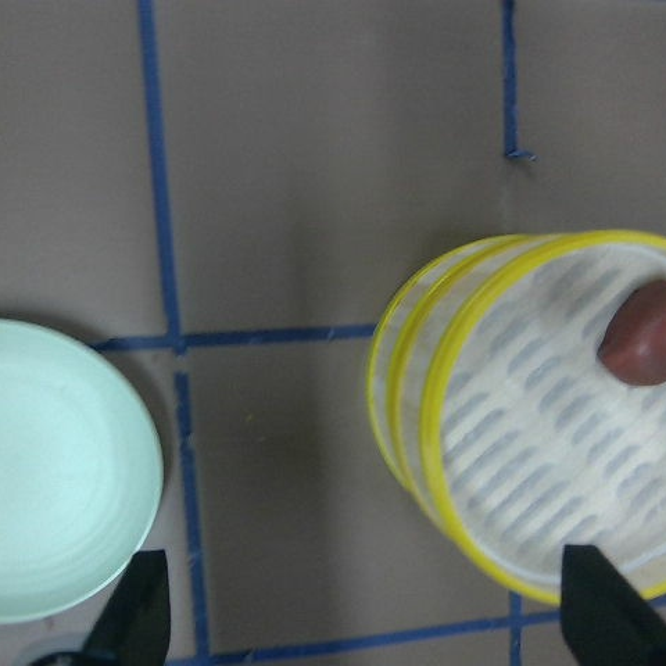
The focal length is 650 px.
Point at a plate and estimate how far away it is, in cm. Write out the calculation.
Position in the image: (11, 454)
Edges: (12, 322), (12, 620)
Apparent span = 620 - 322 = 298 px
Real span ≈ 20.1 cm
Distance from the camera = focal length × real span / apparent span = 650 × 20.1 / 298 = 43.8 cm
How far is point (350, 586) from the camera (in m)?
0.498
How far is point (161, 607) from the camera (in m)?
0.138
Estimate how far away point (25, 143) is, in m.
0.407
